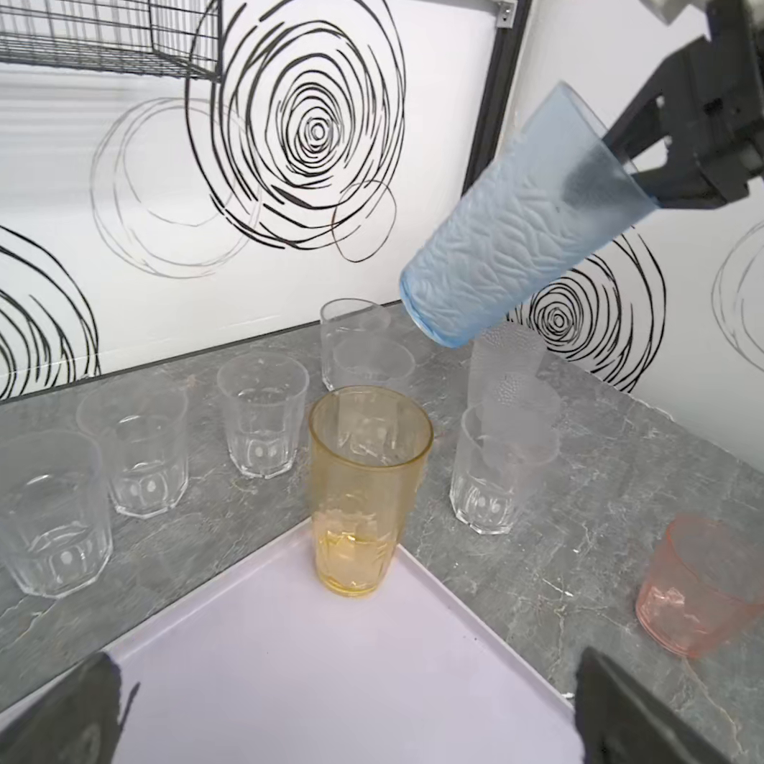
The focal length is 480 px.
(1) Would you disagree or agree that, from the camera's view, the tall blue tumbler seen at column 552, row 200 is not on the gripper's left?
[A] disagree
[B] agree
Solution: B
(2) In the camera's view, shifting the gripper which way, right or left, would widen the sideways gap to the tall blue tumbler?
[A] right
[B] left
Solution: B
